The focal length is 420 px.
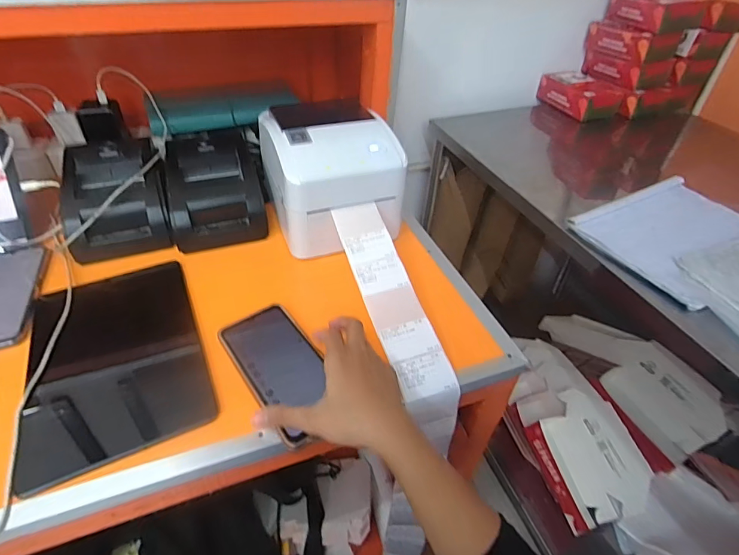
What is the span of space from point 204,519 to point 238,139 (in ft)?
2.25

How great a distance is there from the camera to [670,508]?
3.637 ft

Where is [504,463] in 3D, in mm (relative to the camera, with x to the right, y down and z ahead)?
(371, 505, 1229)

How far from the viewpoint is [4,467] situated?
372mm

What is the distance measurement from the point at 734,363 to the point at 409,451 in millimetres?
431

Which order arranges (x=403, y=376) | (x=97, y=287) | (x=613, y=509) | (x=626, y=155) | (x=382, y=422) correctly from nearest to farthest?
(x=382, y=422), (x=403, y=376), (x=97, y=287), (x=613, y=509), (x=626, y=155)

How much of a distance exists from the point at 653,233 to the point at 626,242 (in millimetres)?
68

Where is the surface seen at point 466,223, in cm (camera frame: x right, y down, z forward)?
(26.6, -15.5, 116.1)

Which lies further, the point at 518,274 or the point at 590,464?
the point at 518,274

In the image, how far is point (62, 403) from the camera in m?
1.23

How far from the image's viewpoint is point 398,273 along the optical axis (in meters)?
0.52

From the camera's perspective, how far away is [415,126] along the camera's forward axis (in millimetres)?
1210

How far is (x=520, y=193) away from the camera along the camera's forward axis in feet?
2.52

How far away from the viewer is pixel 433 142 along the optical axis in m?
1.03

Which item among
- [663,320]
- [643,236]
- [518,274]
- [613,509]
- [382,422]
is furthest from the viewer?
[518,274]

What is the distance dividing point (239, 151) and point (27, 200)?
0.29 meters

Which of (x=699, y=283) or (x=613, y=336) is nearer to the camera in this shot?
(x=699, y=283)

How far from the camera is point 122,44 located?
0.77 meters

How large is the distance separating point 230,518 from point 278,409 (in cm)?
57.9

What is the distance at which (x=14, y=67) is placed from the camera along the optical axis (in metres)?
0.72

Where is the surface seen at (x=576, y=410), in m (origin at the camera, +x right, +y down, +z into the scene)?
(0.532, 0.336, 1.143)

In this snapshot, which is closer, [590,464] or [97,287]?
[97,287]

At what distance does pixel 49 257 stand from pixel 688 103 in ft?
5.17
